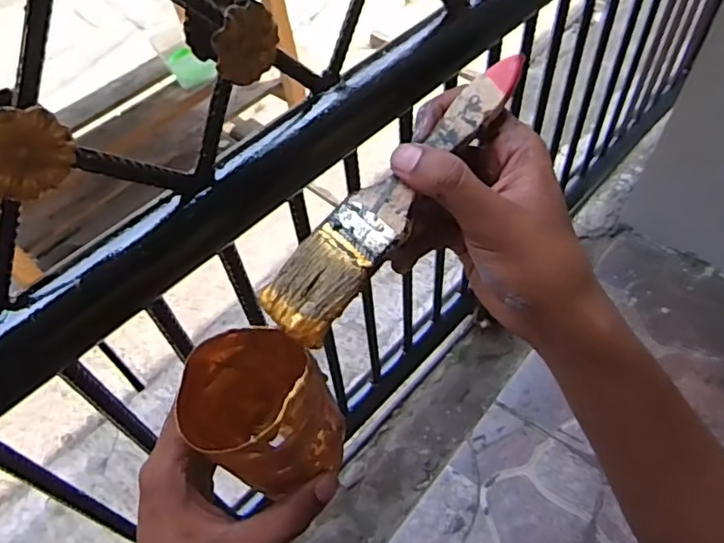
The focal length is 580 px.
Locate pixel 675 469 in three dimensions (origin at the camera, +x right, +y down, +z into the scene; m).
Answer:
(0.168, 0.106, 0.310)

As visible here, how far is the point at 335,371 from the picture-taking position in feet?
2.139

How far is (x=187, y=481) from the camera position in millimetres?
304

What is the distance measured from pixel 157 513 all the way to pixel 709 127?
106.3 centimetres

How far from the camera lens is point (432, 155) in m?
0.262

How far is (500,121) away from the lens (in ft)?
0.948

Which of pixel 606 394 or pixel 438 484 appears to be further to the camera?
pixel 438 484

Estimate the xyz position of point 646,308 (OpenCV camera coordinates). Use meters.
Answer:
(0.470, 0.061, 0.958)

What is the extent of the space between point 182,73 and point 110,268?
1244mm

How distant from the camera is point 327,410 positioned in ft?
0.993

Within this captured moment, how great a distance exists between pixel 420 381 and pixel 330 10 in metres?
1.594

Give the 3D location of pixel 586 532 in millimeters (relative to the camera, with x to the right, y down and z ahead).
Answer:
(288, 335, 745)

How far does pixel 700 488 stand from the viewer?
0.312m

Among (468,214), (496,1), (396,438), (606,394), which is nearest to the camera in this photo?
(468,214)

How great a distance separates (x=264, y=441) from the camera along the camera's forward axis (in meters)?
0.263

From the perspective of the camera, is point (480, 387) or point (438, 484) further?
point (480, 387)

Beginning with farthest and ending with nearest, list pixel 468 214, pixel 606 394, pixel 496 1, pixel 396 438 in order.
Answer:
pixel 396 438
pixel 496 1
pixel 606 394
pixel 468 214

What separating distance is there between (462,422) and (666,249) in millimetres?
479

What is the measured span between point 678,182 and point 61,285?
1.041 m

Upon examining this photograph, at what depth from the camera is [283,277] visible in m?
0.268

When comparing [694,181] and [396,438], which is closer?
[396,438]

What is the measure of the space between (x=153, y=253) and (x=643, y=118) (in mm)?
1012

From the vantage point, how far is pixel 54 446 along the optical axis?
3.864 ft
